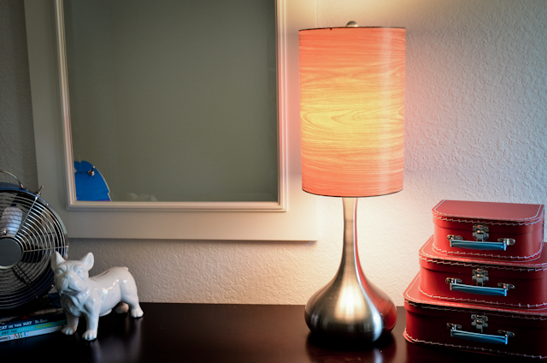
Q1. i need the depth for the white ceramic bulldog figurine
(A) 2.88 metres
(B) 1.49 metres
(C) 0.77 metres
A1. (B)

Q2. Estimate the distance from the camera to the red suitcase seen at 488,229.
(A) 1.37 metres
(B) 4.30 metres
(C) 2.42 metres
(D) 0.77 metres
A2. (A)

Q3. how far is it the red suitcase seen at 488,229 to the white ceramic bulldog figurine seen at 92,293
(A) 1.28 metres
(B) 2.11 metres
(C) 0.47 metres
(D) 0.77 metres
A3. (D)

Q4. Determine whether the chrome lamp base is positioned at a distance of less than 0.88 metres from the camera.
(A) Yes
(B) No
A4. (B)

Q5. Using depth, how far is the stacked red suitcase seen at 483,281 from the chrome lamp base seen at 349,295?
(A) 1.14 metres
(B) 0.25 metres
(C) 0.53 metres
A5. (B)

Q6. Depth to the stacked red suitcase seen at 483,281, please.
(A) 1.37 metres
(B) 2.51 metres
A6. (A)

Q7. Which is closer: the point at 414,68, the table lamp?
(A) the table lamp
(B) the point at 414,68
A7. (A)

